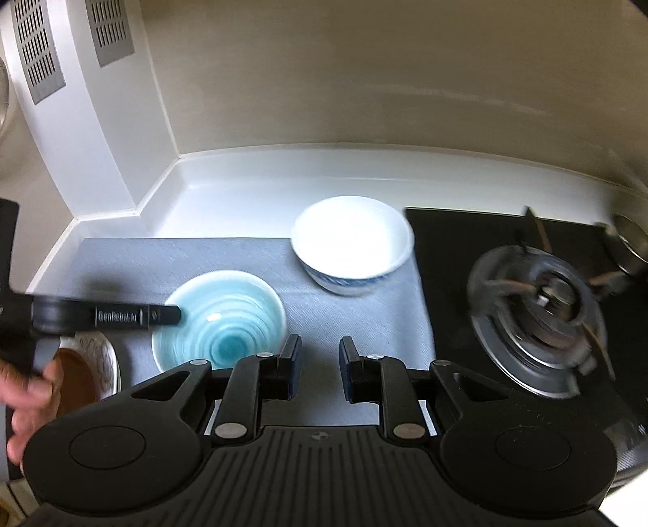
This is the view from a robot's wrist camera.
If you measured from the camera, would the point at (180,250) or the point at (572,305) be closer?
The point at (572,305).
Estimate the distance from the camera to the point at (304,365). Roughly is fine.
Approximately 11 in.
Quick one: depth of the point at (391,339)? Roughly is fine.
Approximately 11 in.
